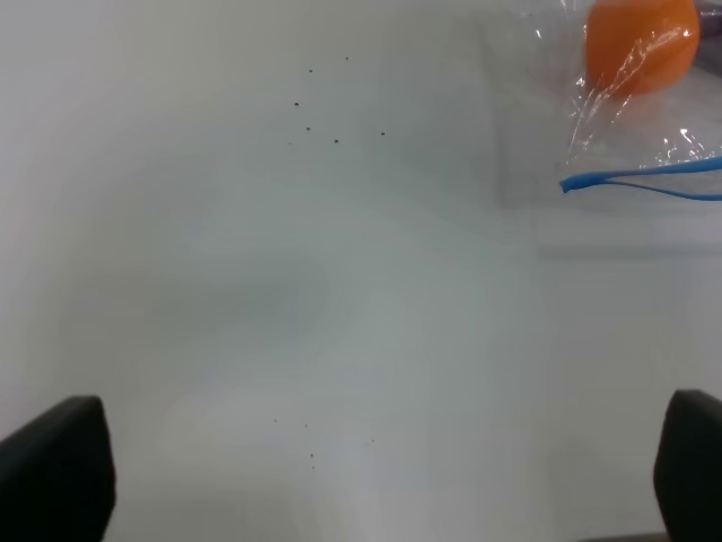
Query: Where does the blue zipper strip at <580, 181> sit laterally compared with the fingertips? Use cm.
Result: 14.7 centimeters to the right, more or less.
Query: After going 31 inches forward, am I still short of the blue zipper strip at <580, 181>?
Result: Nope.
